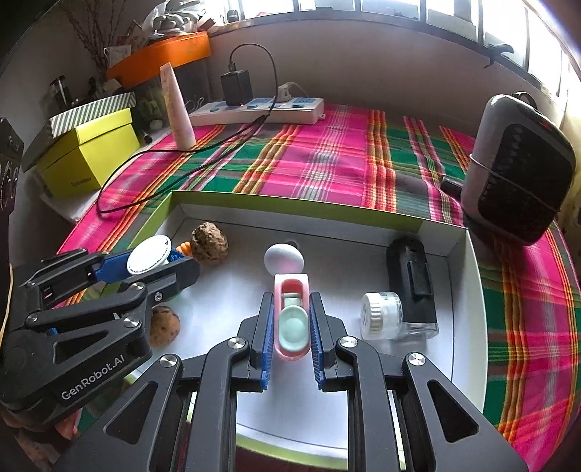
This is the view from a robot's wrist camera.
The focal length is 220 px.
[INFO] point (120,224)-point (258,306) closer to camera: point (258,306)
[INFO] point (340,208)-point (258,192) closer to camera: point (340,208)
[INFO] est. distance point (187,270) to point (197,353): 55 mm
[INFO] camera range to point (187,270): 125 mm
